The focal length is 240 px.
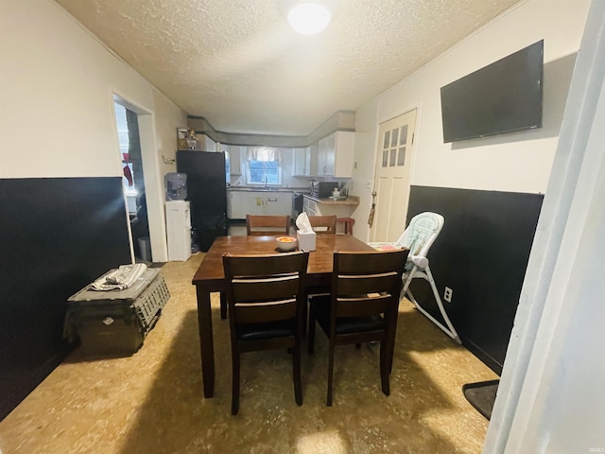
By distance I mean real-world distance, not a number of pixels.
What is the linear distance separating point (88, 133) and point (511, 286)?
3.30m

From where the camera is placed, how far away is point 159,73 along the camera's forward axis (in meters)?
2.64

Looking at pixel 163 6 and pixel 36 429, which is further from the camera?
pixel 163 6

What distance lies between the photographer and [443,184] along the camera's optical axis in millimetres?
2143

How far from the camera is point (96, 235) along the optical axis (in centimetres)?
197

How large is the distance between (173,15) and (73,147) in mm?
1185

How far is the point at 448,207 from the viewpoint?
2.07 meters

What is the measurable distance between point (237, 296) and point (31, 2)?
211 cm

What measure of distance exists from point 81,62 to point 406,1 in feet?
7.74

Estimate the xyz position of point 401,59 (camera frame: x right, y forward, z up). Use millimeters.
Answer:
(911, 2213, 1548)

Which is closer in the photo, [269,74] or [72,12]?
[72,12]

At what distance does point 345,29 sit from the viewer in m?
1.79

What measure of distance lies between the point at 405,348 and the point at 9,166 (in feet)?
9.06

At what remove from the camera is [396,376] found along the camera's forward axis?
1.59 m

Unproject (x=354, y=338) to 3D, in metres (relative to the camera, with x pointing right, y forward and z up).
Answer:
(0.29, 1.37, -0.63)

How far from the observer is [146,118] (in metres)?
3.02

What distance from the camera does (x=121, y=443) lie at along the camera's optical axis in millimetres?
1154

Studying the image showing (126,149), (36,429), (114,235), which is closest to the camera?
(36,429)

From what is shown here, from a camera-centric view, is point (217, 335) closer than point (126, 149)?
Yes

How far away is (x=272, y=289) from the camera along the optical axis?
1.19 metres

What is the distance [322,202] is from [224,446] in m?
3.23

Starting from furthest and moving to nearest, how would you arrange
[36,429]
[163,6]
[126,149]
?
[126,149], [163,6], [36,429]

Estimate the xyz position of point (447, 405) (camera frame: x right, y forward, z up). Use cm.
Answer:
(85, 140, -104)
